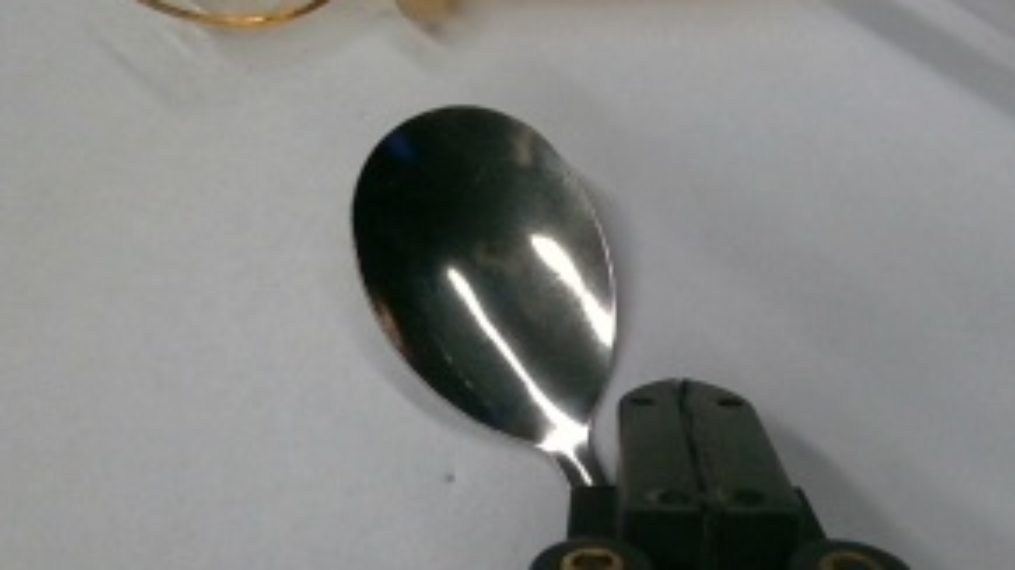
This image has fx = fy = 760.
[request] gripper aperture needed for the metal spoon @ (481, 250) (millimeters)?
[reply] Best guess: 31 mm.
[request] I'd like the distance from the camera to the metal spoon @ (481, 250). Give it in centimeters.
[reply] It's about 9.8 cm away.
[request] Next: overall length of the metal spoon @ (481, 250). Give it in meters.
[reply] Looks like 0.046 m.
